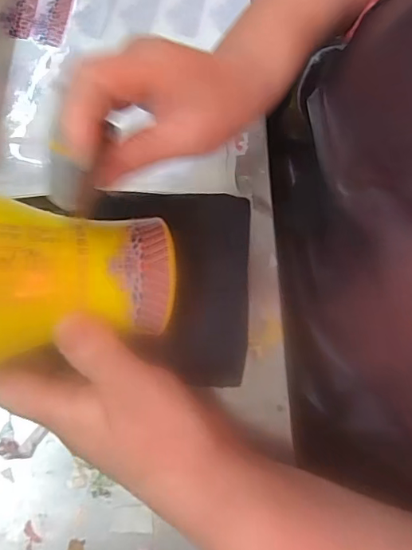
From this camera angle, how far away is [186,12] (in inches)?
14.94

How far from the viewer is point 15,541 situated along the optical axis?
36.6 centimetres

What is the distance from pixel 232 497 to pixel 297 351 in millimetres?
167

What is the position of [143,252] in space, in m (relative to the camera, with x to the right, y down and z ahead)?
(-0.035, -0.019, 0.261)

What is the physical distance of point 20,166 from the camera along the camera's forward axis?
358 millimetres

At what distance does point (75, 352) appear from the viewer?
251 mm

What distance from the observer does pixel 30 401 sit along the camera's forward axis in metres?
0.269

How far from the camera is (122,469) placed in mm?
266

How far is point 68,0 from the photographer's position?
37.7cm

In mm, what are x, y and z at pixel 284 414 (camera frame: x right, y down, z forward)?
(54, 83, 372)

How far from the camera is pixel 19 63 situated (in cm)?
37.2

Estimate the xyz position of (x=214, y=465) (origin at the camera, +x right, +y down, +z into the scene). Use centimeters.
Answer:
(0.4, 8.1, 26.7)

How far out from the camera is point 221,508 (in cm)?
27.0
